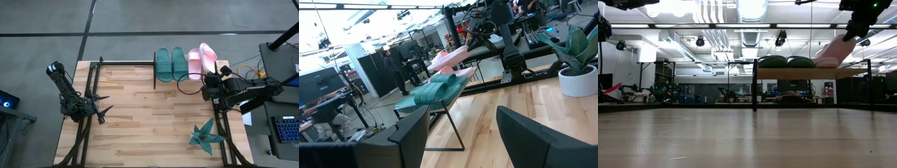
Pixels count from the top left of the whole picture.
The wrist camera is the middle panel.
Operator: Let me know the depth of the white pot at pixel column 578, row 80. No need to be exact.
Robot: 0.5 m.
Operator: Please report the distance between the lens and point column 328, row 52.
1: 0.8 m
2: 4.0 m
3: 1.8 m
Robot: 2: 4.0 m
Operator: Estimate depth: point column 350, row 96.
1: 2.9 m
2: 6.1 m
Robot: 1: 2.9 m
